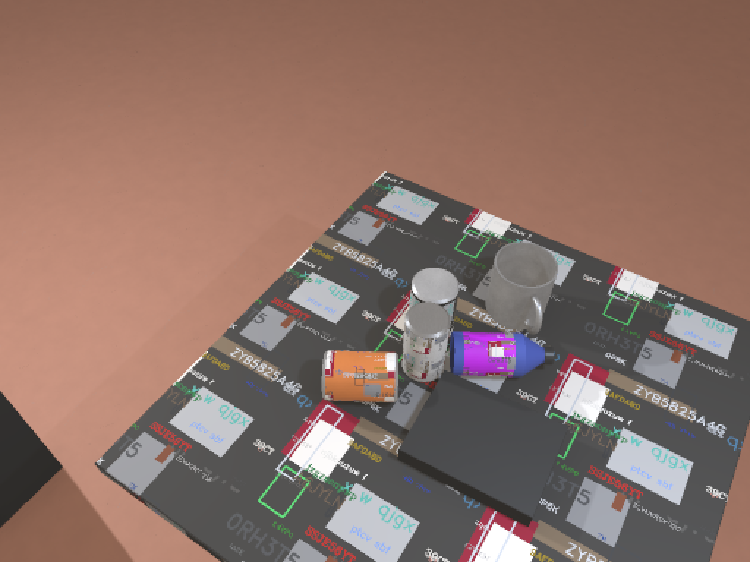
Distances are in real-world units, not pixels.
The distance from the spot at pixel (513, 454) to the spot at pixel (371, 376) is 8.8 inches.
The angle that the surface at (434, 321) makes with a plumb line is 90°.
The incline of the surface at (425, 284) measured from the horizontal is 0°.
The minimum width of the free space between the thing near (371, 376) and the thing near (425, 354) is 0.4 inches.
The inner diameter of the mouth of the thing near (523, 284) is 3.7 inches.
